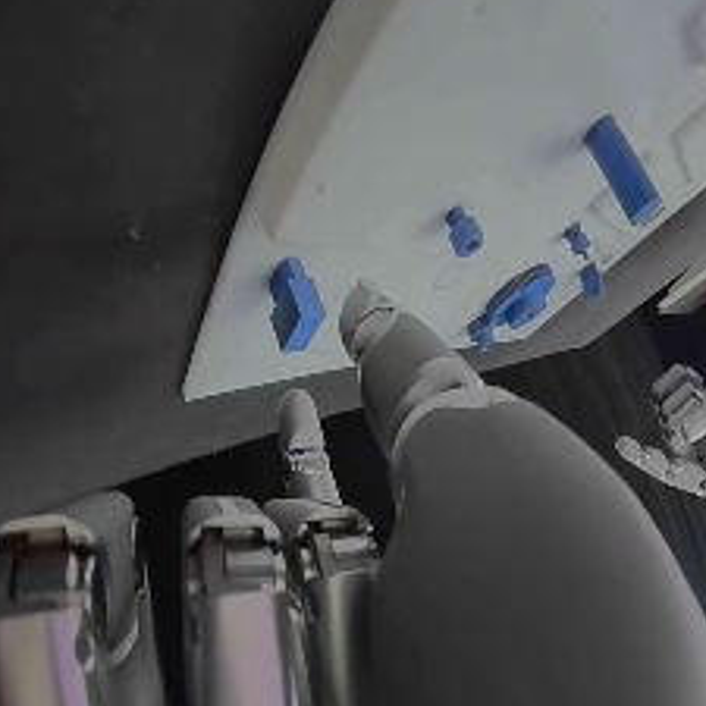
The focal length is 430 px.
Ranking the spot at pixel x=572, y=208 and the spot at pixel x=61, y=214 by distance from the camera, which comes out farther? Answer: the spot at pixel x=572, y=208
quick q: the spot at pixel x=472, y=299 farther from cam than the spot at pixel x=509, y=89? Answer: yes
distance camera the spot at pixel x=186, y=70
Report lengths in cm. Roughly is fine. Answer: approximately 10 centimetres
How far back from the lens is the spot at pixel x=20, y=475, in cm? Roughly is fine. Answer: approximately 19 centimetres
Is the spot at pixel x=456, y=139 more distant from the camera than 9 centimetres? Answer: yes
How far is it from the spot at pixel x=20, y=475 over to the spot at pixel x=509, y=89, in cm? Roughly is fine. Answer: approximately 26 centimetres
